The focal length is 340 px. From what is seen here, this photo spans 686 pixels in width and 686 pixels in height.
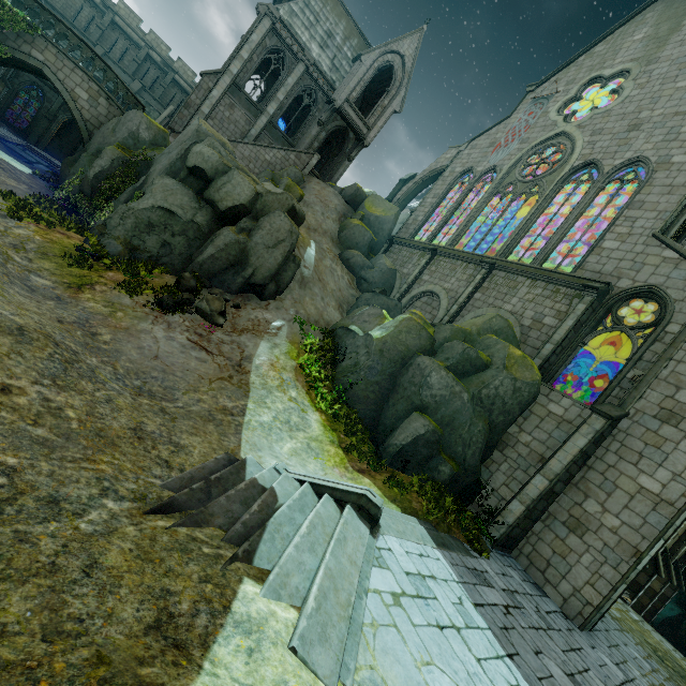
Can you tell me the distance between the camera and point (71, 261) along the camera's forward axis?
11516 millimetres

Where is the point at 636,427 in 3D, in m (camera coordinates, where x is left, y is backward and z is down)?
(-9.85, -11.52, 2.83)

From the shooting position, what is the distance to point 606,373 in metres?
18.0

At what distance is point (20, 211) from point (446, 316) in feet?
63.5

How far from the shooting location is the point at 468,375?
517 inches

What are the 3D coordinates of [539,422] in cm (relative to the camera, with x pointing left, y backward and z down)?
(-753, -1312, 306)

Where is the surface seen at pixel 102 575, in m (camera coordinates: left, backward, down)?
(2.32, -3.31, 2.24)

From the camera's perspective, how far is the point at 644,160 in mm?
16172

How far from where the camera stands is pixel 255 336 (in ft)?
44.1

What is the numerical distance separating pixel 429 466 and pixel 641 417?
732 cm

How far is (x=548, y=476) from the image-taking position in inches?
456

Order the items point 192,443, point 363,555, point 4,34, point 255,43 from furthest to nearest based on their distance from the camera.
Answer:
point 255,43, point 4,34, point 192,443, point 363,555

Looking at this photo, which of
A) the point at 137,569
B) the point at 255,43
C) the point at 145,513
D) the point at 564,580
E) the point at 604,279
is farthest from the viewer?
the point at 255,43

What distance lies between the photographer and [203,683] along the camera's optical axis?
2486 millimetres

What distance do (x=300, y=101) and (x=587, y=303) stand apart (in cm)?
3186

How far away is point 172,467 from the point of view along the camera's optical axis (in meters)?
6.24

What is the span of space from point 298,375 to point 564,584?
11.1 metres

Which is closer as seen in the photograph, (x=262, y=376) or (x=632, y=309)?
(x=262, y=376)

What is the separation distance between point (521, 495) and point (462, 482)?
6.36 ft

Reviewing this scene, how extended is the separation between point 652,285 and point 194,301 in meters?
17.6

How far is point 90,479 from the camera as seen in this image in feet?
15.5

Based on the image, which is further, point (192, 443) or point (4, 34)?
point (4, 34)

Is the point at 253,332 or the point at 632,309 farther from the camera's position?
the point at 632,309
